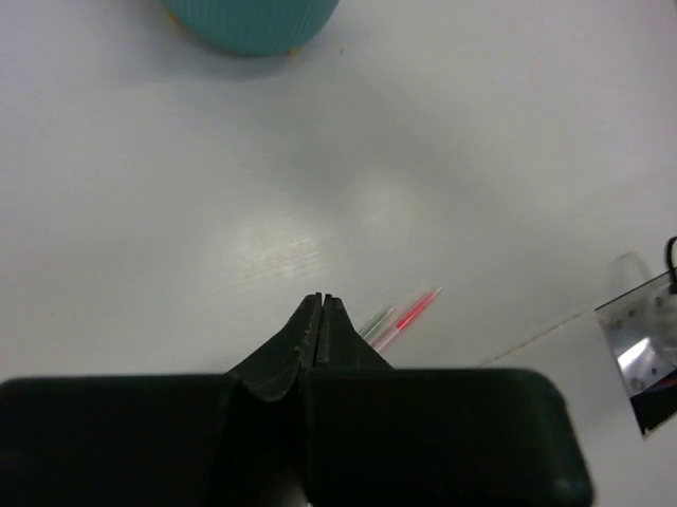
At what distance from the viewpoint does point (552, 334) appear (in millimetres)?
364

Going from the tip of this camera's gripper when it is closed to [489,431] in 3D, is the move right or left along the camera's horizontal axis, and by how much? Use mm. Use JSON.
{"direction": "right", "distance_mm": 18}

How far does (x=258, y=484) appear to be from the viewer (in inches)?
2.04

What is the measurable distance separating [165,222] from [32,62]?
13.4 cm

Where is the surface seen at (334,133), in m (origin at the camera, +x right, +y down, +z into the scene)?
(-0.006, -0.096, 0.330)

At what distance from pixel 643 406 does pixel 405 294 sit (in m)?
0.265

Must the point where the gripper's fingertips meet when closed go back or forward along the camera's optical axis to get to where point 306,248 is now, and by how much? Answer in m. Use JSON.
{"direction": "forward", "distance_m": 0.159}

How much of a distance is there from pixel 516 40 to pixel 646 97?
0.586ft

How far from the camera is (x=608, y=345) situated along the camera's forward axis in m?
0.382

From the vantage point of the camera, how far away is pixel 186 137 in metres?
0.293

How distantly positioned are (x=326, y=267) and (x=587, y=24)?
0.405 m

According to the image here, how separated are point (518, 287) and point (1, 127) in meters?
0.399

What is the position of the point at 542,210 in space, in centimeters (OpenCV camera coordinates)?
(18.7, -4.0, 38.6)

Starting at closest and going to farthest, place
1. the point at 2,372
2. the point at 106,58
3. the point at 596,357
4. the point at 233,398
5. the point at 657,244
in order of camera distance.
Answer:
the point at 233,398, the point at 2,372, the point at 106,58, the point at 596,357, the point at 657,244

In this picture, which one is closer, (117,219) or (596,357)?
(117,219)

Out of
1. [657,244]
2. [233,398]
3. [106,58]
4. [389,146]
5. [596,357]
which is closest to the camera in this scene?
[233,398]

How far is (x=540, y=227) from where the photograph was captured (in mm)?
381

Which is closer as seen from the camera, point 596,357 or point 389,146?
point 389,146

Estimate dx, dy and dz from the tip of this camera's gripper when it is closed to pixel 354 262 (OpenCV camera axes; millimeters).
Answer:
(16, -12, 169)

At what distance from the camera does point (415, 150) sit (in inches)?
13.83

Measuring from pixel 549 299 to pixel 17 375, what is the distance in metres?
0.401

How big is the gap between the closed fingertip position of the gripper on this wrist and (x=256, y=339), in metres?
0.153

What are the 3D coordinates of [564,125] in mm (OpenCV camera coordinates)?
(223, -129, 412)

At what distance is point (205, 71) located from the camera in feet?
1.000

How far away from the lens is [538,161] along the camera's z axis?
39.4cm

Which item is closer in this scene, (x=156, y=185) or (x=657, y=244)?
(x=156, y=185)

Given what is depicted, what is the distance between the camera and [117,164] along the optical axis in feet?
0.905
